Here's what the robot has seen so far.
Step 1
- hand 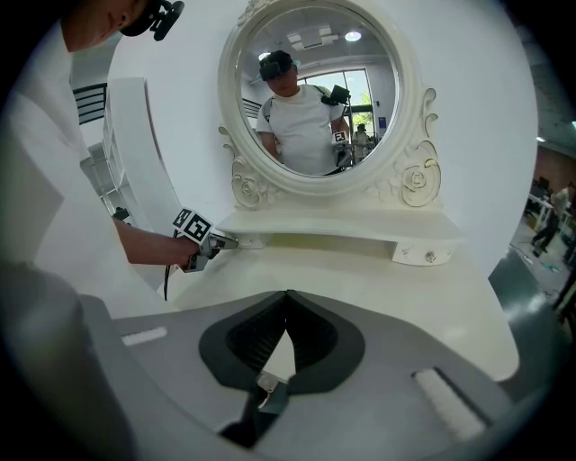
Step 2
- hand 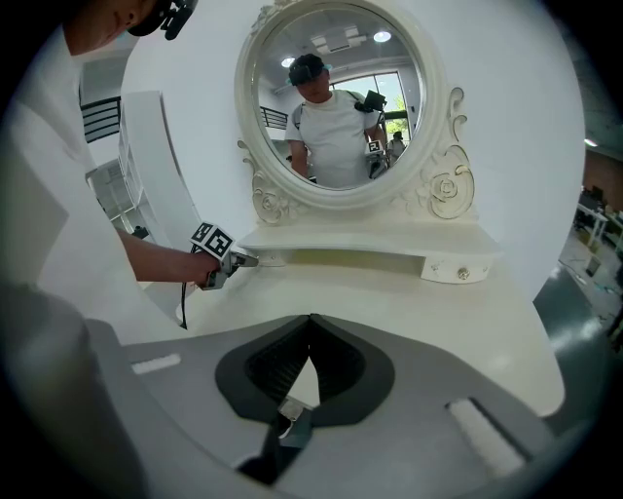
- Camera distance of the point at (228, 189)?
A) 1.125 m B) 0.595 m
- B
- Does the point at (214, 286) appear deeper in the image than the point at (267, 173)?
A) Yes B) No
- B
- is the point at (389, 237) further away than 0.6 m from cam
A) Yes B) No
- B
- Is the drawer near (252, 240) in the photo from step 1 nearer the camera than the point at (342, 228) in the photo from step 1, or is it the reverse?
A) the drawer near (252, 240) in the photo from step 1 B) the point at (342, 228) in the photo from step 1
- B
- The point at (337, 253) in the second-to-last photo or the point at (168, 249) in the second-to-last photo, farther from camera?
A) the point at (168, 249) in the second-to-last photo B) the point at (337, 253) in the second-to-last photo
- B
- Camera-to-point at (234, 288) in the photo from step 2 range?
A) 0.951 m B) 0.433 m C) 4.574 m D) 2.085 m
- B
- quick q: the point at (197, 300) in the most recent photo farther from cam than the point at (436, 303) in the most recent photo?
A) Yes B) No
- A
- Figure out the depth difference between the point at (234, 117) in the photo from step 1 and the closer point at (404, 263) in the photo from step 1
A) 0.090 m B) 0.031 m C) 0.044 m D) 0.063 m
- D
